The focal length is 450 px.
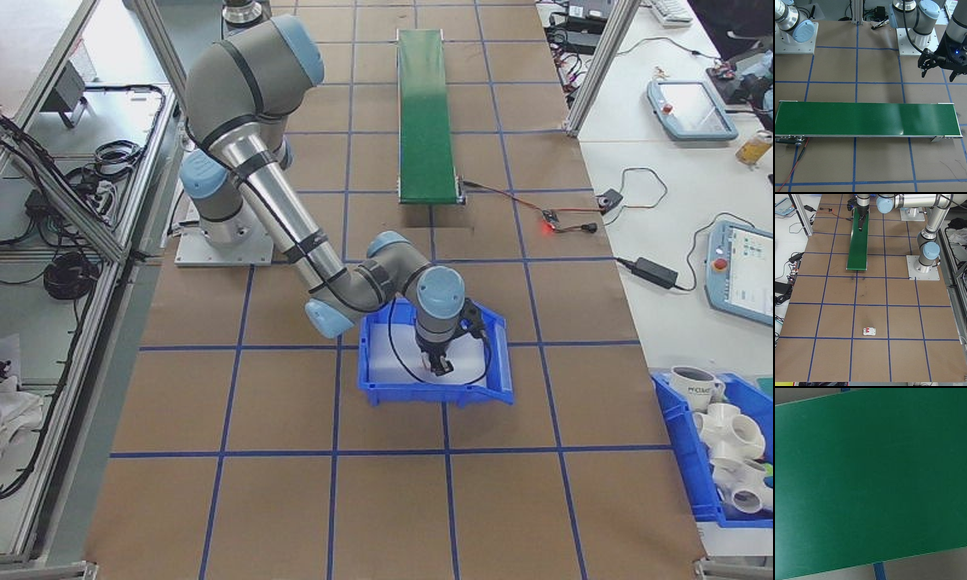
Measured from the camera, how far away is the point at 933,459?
15.38 inches

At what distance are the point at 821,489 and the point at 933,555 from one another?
0.499 ft

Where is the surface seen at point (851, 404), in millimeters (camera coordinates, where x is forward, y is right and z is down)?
(380, -17, -67)

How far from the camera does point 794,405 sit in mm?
376

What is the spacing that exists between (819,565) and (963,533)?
0.128 metres

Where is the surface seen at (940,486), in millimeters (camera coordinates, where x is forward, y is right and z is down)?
(393, 59, 2)

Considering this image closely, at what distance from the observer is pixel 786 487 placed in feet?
1.251

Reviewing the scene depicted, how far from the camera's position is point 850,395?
14.92 inches

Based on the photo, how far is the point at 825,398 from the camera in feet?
1.238

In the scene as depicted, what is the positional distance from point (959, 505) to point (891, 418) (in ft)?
0.314

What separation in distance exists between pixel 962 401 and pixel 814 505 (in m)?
0.154

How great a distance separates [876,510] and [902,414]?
0.281ft

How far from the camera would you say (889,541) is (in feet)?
1.286

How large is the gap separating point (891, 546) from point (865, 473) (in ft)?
0.223

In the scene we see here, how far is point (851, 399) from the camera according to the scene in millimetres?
379

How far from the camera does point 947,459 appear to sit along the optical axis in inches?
15.42

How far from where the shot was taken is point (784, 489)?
38.1cm

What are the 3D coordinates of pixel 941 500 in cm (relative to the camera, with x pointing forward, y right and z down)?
(39.4, 6.0, 1.4)
